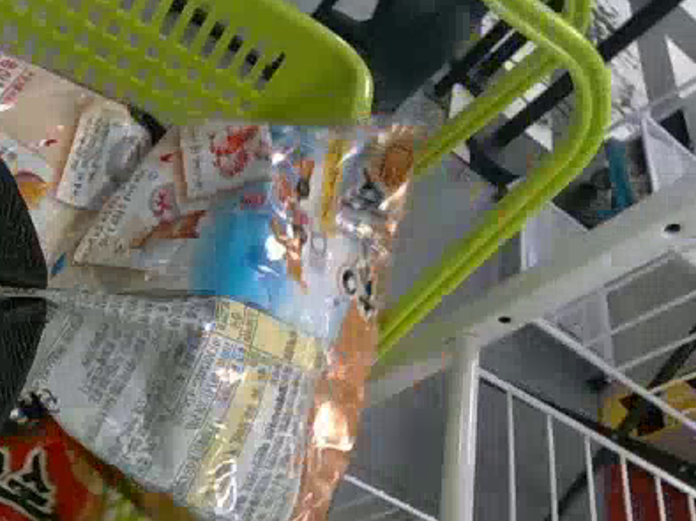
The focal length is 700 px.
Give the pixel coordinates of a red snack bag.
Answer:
(7, 490)

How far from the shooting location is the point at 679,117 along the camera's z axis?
2444 millimetres

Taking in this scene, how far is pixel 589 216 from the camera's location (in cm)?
263.0

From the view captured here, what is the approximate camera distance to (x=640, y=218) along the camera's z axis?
25.4cm

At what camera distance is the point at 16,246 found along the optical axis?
5.88 inches
